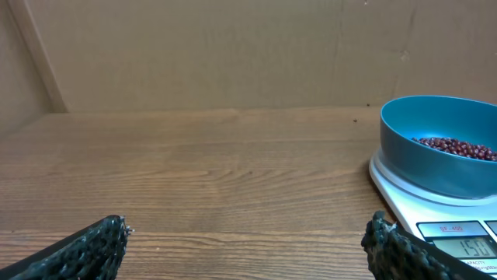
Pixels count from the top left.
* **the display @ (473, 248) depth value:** 0.246 m
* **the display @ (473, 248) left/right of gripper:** Right
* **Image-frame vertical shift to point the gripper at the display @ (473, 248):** Down
